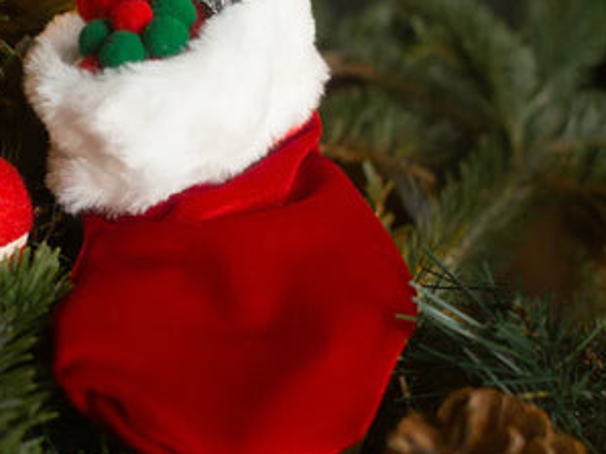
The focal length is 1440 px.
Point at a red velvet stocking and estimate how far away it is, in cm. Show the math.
Position in the image: (238, 322)
Edge pixels: (72, 400), (393, 245)
Span in pixels = √((393 - 72)² + (400 - 245)²) = 356 px
True span ≈ 11.2 cm
Depth = focal length × true span / span in pixels = 1440 × 11.2 / 356 = 45.3 cm
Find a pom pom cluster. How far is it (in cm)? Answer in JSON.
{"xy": [133, 11], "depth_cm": 47.5}
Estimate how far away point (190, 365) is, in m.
0.446
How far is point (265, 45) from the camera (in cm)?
47.2
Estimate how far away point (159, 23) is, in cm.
47.0
